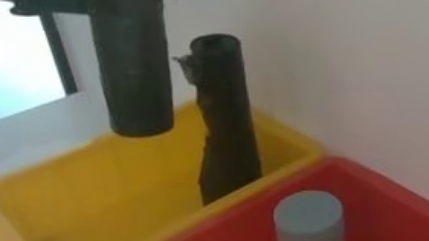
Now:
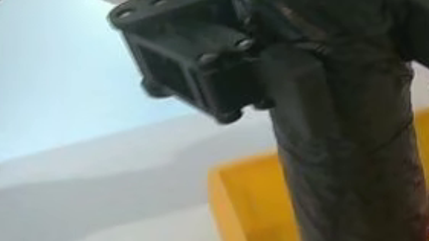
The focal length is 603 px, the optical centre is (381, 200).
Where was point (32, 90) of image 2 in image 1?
out of view
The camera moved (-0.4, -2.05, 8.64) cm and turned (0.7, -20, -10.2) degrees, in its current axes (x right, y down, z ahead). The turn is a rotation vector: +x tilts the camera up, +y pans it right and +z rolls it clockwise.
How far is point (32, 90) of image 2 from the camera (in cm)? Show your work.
In image 1: out of view, so can't triangulate
Depth ~ 89.4 cm
